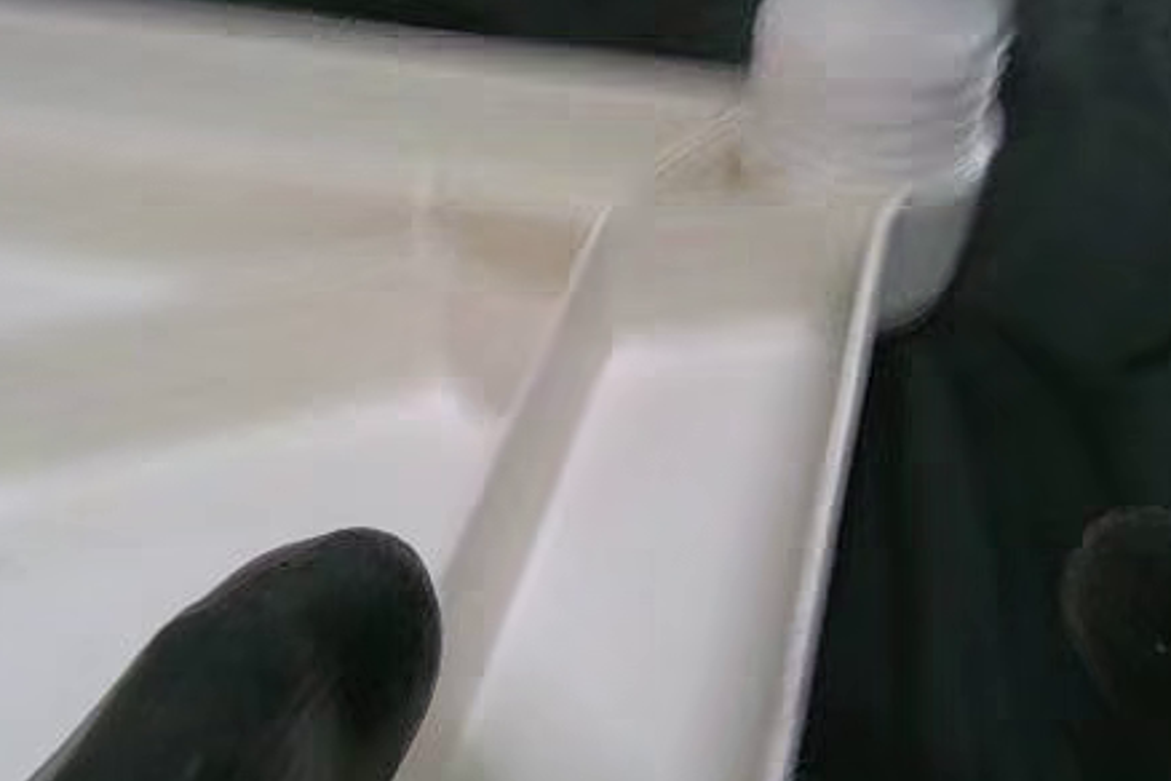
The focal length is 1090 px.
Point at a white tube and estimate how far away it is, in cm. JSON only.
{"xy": [883, 12], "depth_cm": 19.6}
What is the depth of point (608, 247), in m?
0.20
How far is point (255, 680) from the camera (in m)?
0.07
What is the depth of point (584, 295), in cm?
19.1
